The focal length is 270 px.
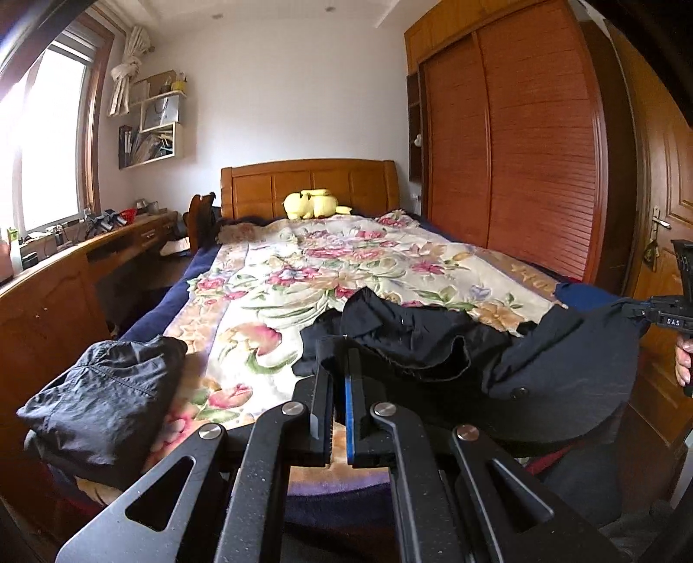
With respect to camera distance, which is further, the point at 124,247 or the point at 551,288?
the point at 124,247

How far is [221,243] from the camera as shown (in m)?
1.463

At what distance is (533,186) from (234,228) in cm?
174.4

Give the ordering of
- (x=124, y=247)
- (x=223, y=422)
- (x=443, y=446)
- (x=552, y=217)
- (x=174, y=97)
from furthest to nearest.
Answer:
(x=174, y=97)
(x=124, y=247)
(x=552, y=217)
(x=223, y=422)
(x=443, y=446)

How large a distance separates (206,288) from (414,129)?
203.7cm

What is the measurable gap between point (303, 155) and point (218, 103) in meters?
0.888

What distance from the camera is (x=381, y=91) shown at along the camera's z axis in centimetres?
183.8

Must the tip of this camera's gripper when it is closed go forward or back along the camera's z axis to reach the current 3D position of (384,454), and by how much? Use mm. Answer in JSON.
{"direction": "back", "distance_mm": 65}

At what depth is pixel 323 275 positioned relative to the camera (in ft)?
3.224

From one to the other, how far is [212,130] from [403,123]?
1619 mm

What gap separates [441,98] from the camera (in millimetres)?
1395

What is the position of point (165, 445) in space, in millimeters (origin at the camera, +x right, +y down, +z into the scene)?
(-266, 235, 292)

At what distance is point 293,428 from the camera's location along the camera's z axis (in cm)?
7.3

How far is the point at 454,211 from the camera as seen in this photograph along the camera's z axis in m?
1.575

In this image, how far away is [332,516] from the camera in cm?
22.6

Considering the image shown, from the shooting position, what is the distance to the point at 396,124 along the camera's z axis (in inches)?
78.18

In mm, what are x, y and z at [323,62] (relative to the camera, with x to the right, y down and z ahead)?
(-141, -1940, 1652)

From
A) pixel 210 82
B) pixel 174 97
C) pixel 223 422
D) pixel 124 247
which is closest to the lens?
pixel 223 422

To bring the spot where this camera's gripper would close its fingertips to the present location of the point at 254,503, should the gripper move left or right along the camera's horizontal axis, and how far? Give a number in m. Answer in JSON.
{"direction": "left", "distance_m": 0.019}

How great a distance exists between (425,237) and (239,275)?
1005 mm

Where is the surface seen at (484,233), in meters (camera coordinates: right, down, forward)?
(0.799, -0.322, 1.312)

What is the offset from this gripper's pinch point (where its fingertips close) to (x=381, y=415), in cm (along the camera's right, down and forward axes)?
(1.3, 0.4, -5.3)

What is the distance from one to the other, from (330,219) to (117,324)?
1.510m

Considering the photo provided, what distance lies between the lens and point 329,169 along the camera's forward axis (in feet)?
6.476

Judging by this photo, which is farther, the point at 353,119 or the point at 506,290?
the point at 353,119

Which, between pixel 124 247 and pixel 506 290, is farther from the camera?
pixel 124 247

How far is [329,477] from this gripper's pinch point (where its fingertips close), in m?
0.229
